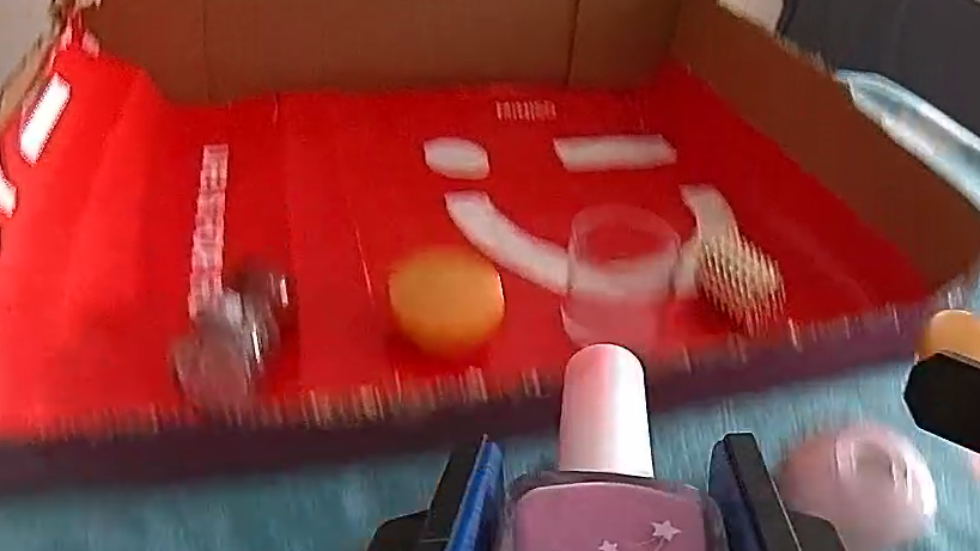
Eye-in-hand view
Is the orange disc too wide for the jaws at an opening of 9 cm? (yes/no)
No.
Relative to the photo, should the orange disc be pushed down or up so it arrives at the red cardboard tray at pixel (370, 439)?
Down.
